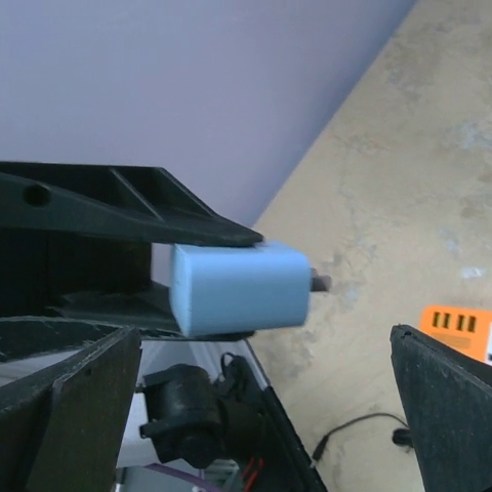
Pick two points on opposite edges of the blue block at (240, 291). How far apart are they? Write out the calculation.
Real size ≈ 2.8 cm
Endpoints: (239, 248), (242, 331)
Apparent size = √((242 - 239)² + (331 - 248)²) = 83 px
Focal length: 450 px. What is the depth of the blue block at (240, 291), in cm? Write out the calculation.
Distance from the camera = focal length × real size / apparent size = 450 × 2.8 / 83 = 15.2 cm
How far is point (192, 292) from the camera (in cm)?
14.2
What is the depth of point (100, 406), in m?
0.107
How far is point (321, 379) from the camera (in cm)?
48.7
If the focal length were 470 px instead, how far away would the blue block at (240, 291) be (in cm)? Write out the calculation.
Distance from the camera = focal length × real size / apparent size = 470 × 2.8 / 83 = 15.9 cm
